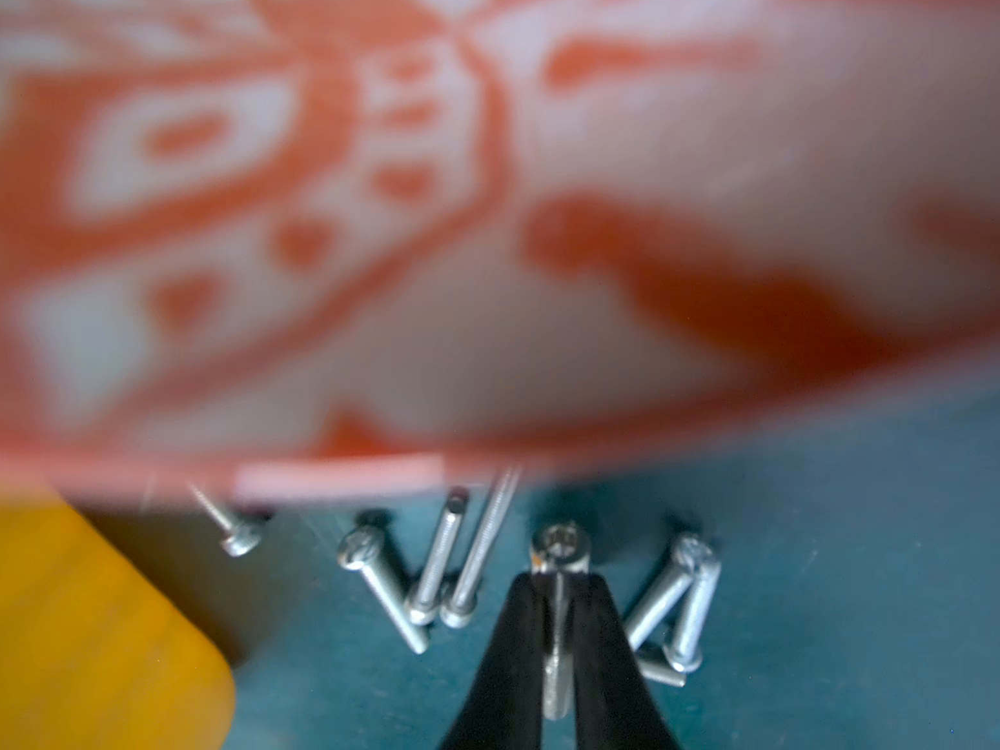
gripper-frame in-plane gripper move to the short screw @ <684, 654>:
right: 3.4 centimeters, down: 2.4 centimeters
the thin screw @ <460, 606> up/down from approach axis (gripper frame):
down: 1.4 centimeters
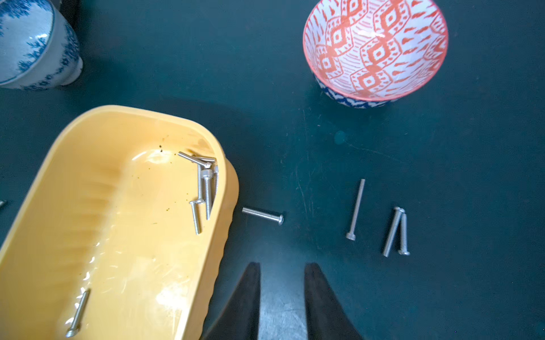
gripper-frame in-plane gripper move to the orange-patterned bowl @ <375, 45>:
right: 10.7 centimeters, up: 10.5 centimeters
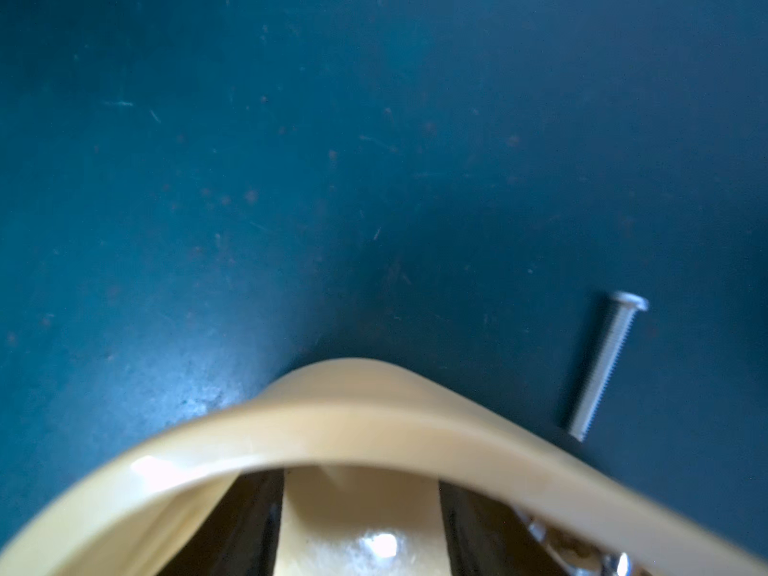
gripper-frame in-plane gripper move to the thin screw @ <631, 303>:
right: 8.4 centimeters, up: 3.8 centimeters
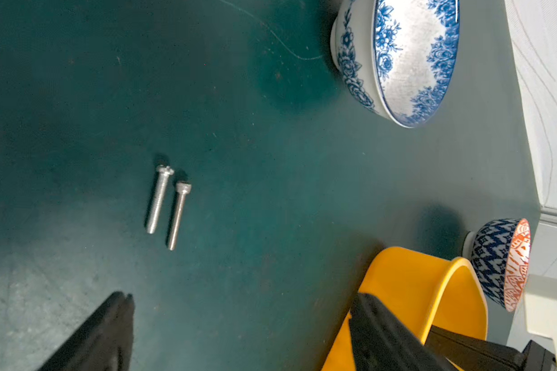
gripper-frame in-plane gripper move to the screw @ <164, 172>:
left: 4.0 centimeters, up: 0.6 centimeters
